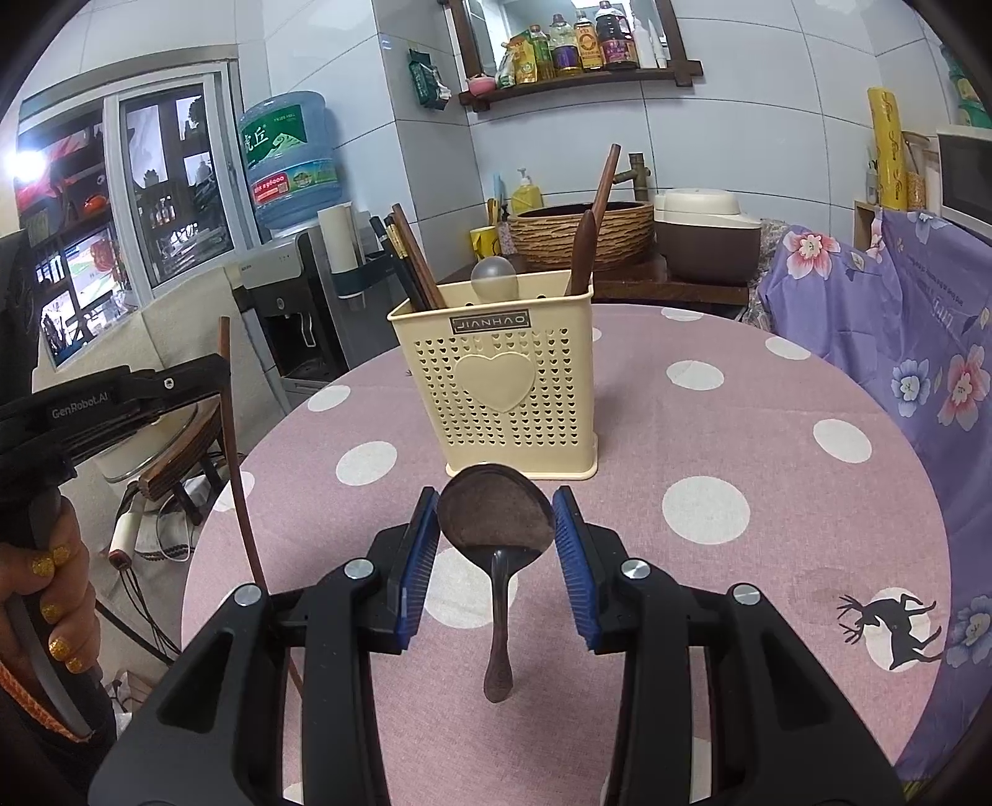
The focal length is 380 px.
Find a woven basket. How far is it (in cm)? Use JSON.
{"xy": [542, 233], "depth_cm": 79.2}
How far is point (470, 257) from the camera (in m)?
1.17
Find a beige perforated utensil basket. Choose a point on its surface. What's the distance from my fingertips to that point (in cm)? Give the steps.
Where the fingertips would meet: at (499, 505), depth: about 12.9 cm
Beige perforated utensil basket: at (501, 373), depth: about 26.2 cm
Forward = object depth - fingertip depth = 26.2 - 12.9 = 13.3 cm
Right of the fingertips: about 0.2 cm
Down from the fingertips: about -5.5 cm
Straight-line distance = sqrt(forward^2 + right^2 + down^2) = sqrt(13.3^2 + 0.2^2 + (-5.5)^2) = 14.4 cm
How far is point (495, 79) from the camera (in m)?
0.87
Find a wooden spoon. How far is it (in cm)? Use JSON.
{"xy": [494, 513], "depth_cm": 10.7}
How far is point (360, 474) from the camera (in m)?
0.36
